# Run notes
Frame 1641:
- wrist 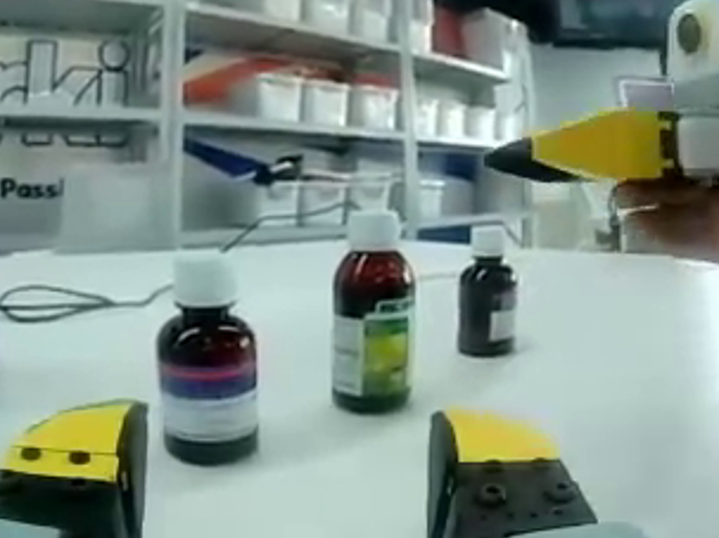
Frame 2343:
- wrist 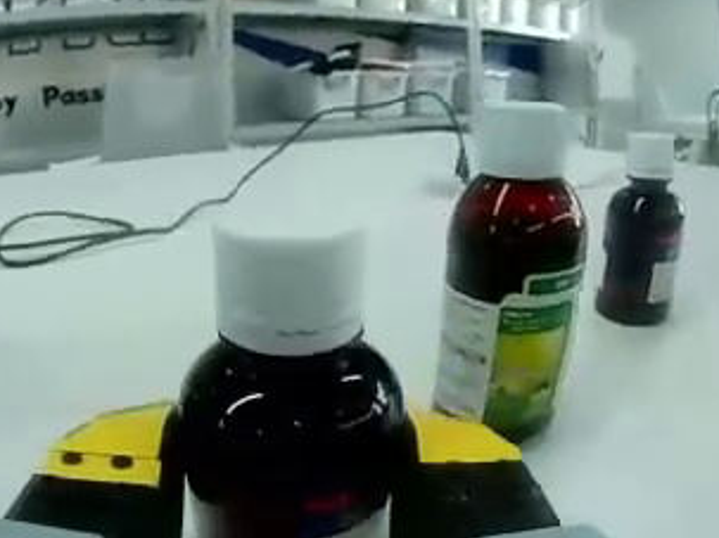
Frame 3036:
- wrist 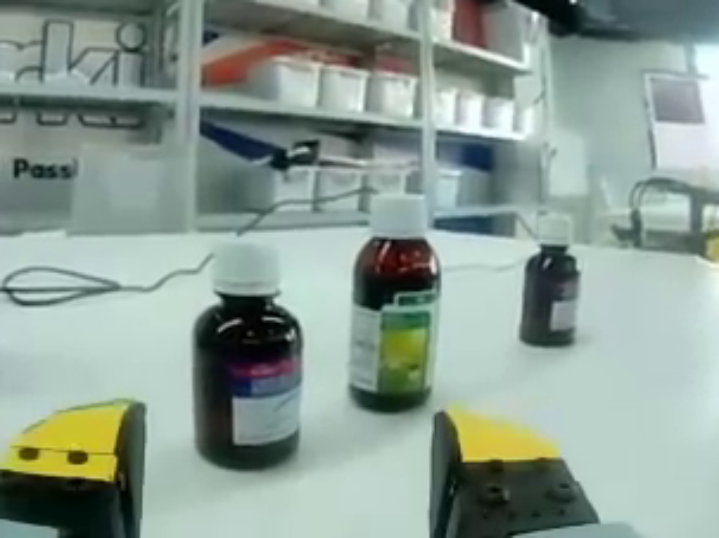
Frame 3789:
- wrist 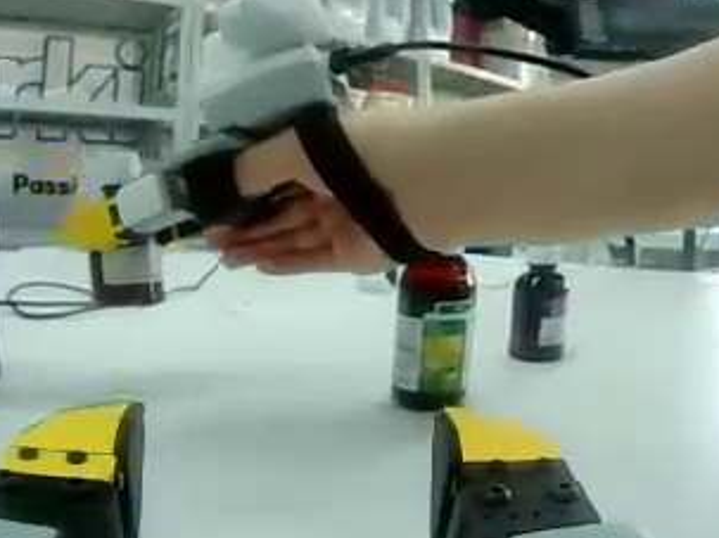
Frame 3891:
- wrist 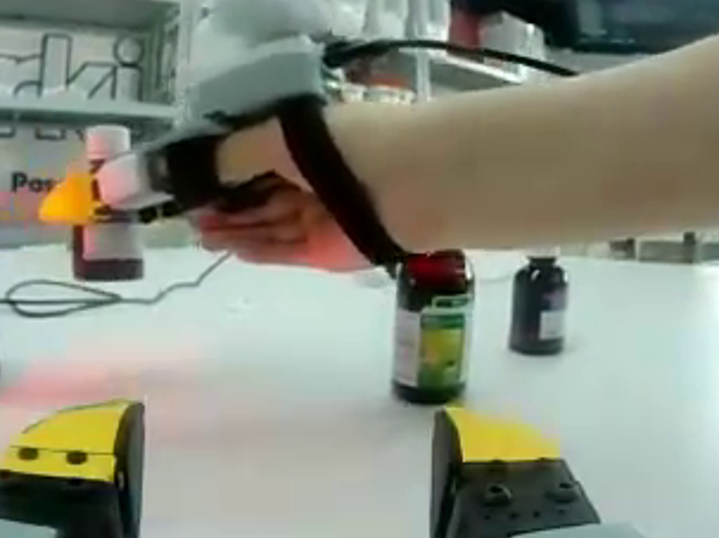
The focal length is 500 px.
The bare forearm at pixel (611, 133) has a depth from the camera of 7 inches.
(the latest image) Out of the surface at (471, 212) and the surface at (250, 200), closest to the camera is the surface at (471, 212).
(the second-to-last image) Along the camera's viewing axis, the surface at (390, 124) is 9 inches out.
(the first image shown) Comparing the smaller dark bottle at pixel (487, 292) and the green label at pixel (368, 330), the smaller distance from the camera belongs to the green label.
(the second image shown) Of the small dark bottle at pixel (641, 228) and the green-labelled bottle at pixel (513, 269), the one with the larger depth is the small dark bottle.
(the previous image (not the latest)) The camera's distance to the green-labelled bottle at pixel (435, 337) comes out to 11 inches.
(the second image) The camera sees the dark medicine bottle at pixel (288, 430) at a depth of 4 inches.
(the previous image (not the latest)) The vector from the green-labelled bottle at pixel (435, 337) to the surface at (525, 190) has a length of 4 inches.
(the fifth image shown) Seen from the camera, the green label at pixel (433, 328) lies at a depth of 11 inches.
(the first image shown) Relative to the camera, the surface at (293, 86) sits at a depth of 93 inches.
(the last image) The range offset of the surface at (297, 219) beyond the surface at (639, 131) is 4 inches.
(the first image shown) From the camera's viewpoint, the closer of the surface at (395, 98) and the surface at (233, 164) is the surface at (233, 164).
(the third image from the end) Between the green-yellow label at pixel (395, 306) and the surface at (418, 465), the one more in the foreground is the surface at (418, 465).
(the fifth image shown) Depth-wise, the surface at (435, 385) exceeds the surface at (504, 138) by 4 inches.
